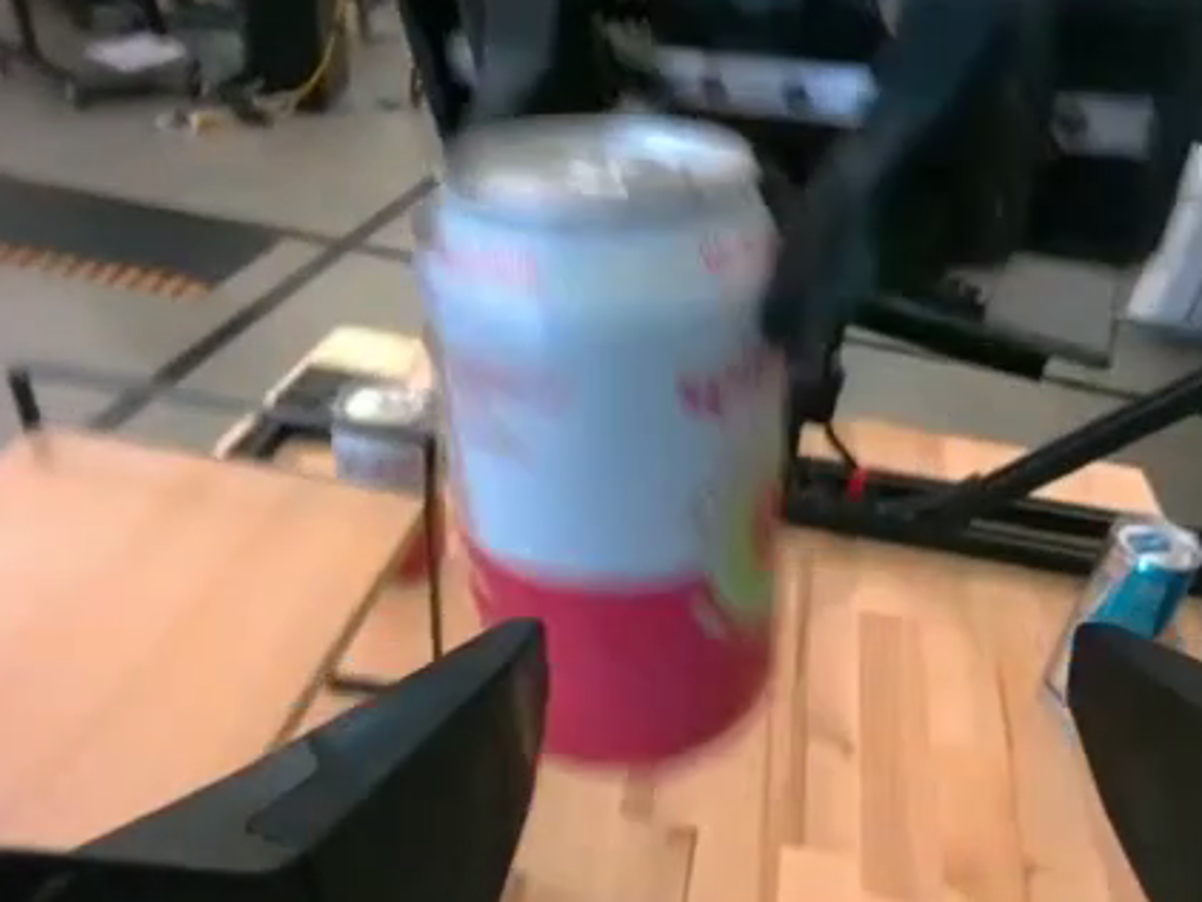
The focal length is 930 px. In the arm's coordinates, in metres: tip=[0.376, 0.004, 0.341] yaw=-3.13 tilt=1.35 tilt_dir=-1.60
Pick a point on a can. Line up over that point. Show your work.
Can: pixel (601, 235)
Going straight down, the gripper lands: below the picture
Offset right in the picture ≈ -0.034 m
Offset up in the picture ≈ 0.057 m
Picture right, in the arm's axes = (cos(yaw), sin(yaw)) = (cos(-3.13), sin(-3.13)) = (-1.000, -0.012)
Picture up, in the arm's axes = (-sin(yaw), cos(yaw)) = (0.012, -1.000)
Move = offset right × picture right + offset up × picture up = -0.034 × (-1.000, -0.012) + 0.057 × (0.012, -1.000) = (0.035, -0.057) m
Goal = tip + move = (0.376, 0.004) + (0.035, -0.057) = (0.411, -0.053) m
Distance to move = √(0.035² + (-0.057)²) = 0.067 m
Already lined up (within 0.02 m)? 0.067 ≥ 0.02, so no
